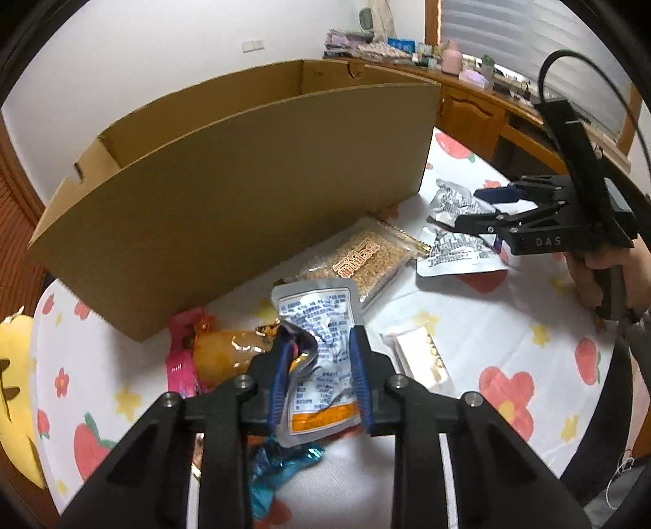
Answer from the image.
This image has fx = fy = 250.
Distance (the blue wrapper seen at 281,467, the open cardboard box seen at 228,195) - 14.9 cm
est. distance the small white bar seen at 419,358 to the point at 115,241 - 18.2 cm
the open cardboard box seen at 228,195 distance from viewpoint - 12.4 cm
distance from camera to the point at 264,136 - 11.1 cm
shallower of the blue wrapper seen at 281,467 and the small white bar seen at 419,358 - the blue wrapper
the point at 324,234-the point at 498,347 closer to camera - the point at 498,347
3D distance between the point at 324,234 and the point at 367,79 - 17.9 cm
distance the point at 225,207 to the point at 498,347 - 20.5 cm
